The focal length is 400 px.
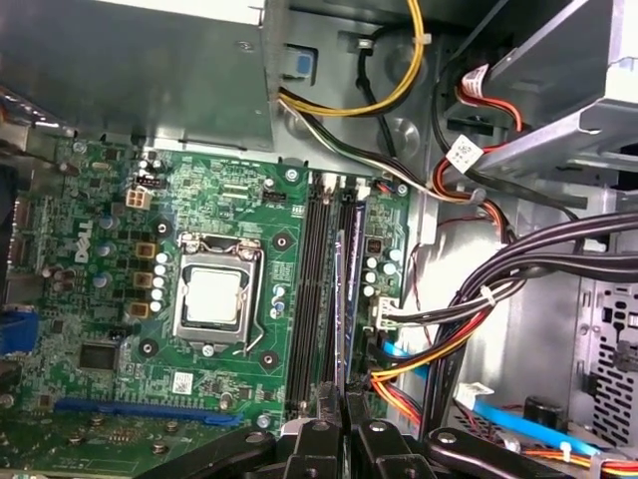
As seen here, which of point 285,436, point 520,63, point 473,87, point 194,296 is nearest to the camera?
point 285,436

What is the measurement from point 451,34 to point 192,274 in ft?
0.78

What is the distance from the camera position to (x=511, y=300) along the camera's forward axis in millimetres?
286

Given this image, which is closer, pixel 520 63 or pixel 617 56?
pixel 617 56

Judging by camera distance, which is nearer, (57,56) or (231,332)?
(57,56)

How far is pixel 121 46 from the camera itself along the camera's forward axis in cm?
13.5

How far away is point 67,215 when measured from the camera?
0.24 m

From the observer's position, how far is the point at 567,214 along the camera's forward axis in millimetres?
197

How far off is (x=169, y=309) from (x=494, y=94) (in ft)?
0.75

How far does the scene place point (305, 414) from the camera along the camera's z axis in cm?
24.7

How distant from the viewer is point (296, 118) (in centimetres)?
26.4

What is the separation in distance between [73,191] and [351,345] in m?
0.19

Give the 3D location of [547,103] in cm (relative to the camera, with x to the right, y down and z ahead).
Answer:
(13.3, -8.2, 22.6)

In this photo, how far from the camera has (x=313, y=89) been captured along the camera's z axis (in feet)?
0.88

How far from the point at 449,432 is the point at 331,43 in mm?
253

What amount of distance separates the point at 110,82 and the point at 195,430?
18.5 cm

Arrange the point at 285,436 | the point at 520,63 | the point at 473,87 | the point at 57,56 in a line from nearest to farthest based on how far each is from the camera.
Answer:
the point at 285,436 < the point at 57,56 < the point at 520,63 < the point at 473,87

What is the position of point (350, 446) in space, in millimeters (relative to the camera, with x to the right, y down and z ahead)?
(9, 57, 112)

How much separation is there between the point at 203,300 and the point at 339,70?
0.583 ft

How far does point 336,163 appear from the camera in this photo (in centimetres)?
26.6

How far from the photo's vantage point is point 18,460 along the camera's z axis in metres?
0.18

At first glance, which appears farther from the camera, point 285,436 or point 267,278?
point 267,278

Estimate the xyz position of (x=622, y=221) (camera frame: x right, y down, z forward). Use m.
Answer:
(0.139, -0.011, 0.178)
